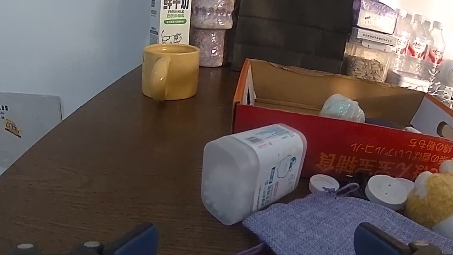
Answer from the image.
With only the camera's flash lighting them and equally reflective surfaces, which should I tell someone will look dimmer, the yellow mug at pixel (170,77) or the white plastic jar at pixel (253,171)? the yellow mug
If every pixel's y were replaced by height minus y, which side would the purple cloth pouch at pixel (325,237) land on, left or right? right
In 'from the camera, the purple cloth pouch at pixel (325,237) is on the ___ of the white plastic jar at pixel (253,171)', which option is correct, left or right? right
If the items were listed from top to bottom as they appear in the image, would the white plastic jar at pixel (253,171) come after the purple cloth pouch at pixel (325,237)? no
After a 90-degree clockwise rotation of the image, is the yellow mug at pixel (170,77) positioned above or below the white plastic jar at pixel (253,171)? above
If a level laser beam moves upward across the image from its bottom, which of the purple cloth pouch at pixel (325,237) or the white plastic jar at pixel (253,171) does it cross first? the purple cloth pouch
